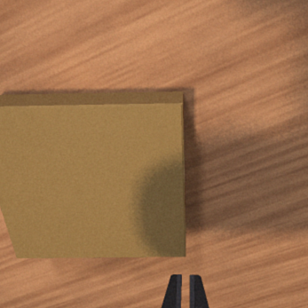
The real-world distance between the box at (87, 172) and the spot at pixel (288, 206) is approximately 4.4 inches.
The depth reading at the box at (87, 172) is 5.3 inches.
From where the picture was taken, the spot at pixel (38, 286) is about 8.0 inches away.
